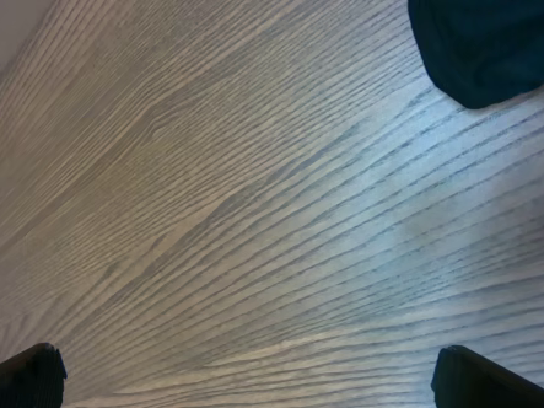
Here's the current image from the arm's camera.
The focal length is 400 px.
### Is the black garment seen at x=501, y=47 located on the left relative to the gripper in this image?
No.

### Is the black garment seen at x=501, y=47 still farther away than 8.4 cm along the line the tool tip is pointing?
Yes.

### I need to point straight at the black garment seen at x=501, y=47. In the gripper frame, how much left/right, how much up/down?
12.1 cm to the right / 6.8 cm up.

